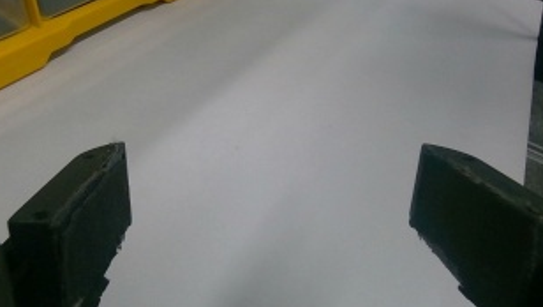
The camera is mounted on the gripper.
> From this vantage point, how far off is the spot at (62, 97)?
25.3 centimetres from the camera.
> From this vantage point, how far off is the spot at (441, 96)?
33.2 centimetres from the camera.
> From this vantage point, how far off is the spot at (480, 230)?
6.9 centimetres from the camera.
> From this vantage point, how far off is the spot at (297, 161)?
25.4 centimetres from the camera.
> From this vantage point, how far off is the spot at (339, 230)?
22.5 centimetres from the camera.
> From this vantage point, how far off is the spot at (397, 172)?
26.5 centimetres from the camera.
